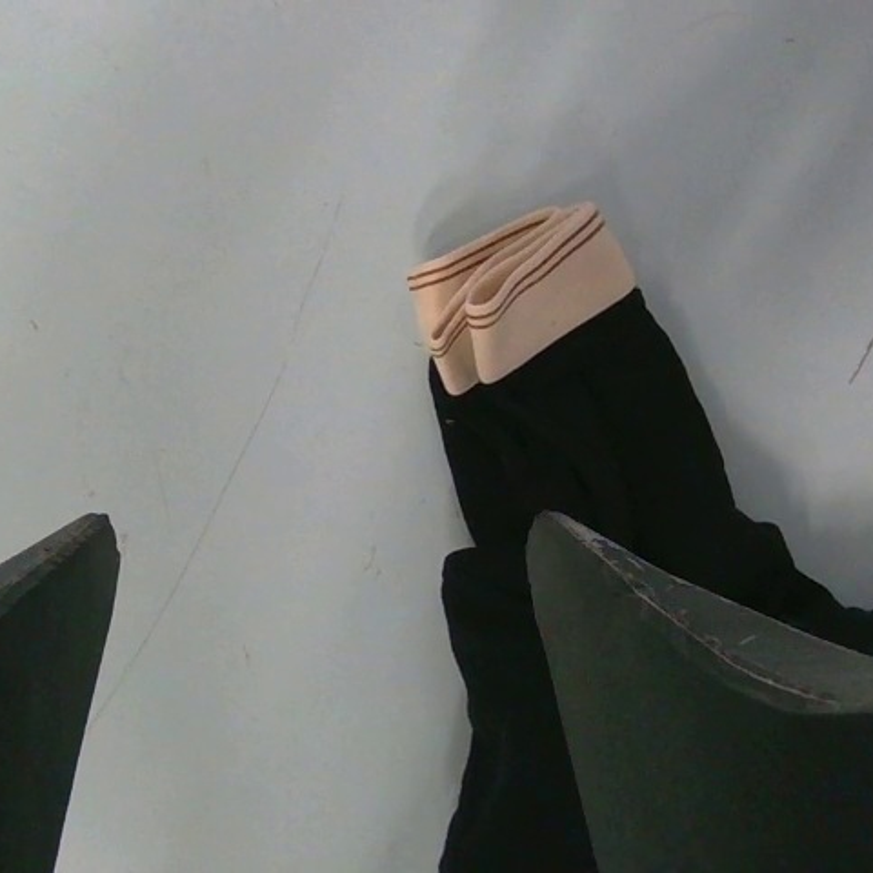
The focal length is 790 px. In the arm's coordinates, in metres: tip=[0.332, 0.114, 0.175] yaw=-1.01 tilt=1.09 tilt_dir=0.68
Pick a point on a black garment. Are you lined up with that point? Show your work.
Black garment: at (582, 437)
Where the gripper would land if it went straight down: (415, 562)
Error right in the picture: about 0.062 m
Error up in the picture: about 0.041 m
Picture right, in the arm's axes = (cos(yaw), sin(yaw)) = (cos(-1.01), sin(-1.01)) = (0.532, -0.847)
Picture up, in the arm's axes = (-sin(yaw), cos(yaw)) = (0.847, 0.532)
Move = error right * picture right + error up * picture up = 0.062 * (0.532, -0.847) + 0.041 * (0.847, 0.532) = (0.068, -0.031) m
Target = tip + move = (0.332, 0.114) + (0.068, -0.031) = (0.400, 0.083) m
Distance to move = sqrt(0.068^2 + (-0.031)^2) = 0.075 m
Lined up (within 0.02 m)? 0.075 >= 0.02, so no
